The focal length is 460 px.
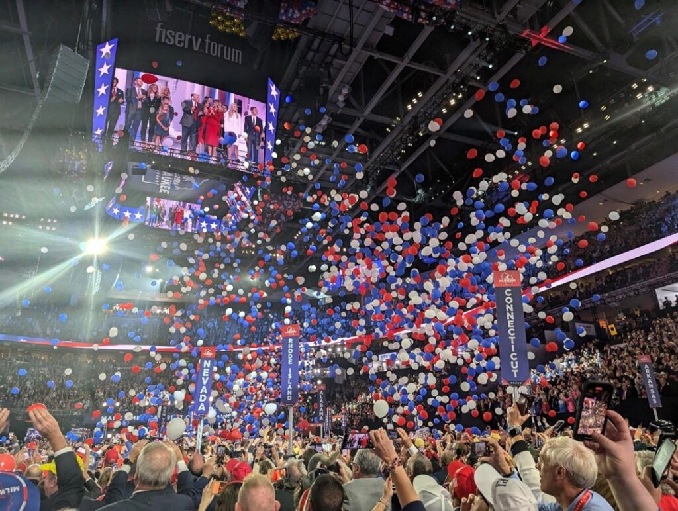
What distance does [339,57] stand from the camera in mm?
8883

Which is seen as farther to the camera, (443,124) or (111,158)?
(443,124)

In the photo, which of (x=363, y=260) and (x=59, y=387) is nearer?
(x=363, y=260)

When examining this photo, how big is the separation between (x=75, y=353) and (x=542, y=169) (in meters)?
20.7

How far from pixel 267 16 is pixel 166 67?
2484 mm

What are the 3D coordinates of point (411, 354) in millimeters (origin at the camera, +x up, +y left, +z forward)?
(-2491, -1824, 11539)

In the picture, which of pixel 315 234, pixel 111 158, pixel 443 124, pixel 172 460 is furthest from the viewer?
pixel 315 234

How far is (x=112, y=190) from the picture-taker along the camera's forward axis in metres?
9.88

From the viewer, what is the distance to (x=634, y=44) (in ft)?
26.7

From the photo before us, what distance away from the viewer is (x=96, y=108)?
309 inches

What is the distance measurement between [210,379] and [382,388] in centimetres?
728

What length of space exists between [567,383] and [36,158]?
13195 millimetres

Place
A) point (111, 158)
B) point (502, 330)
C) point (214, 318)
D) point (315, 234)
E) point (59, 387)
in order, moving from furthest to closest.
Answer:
point (214, 318)
point (59, 387)
point (315, 234)
point (111, 158)
point (502, 330)

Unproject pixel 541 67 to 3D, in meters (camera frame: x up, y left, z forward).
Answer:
(4.02, -4.35, 9.83)

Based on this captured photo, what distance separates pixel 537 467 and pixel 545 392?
1073 centimetres

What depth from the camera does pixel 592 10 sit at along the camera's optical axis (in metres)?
7.95

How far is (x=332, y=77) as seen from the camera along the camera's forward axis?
965cm

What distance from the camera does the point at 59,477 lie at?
2262mm

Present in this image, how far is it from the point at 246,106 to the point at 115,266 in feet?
37.3

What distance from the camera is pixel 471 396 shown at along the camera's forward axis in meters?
12.2

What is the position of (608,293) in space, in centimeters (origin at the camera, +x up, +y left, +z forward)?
(-120, -847, 1444)

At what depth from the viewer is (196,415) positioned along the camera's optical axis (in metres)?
8.69

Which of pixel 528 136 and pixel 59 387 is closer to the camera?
pixel 528 136
